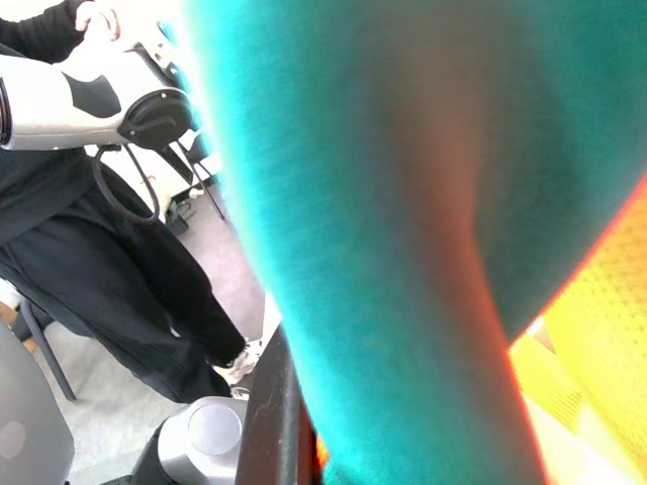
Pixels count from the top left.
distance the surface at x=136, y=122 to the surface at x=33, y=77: 76 mm
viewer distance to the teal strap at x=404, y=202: 59 mm
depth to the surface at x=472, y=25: 64 mm
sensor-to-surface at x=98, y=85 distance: 314 mm
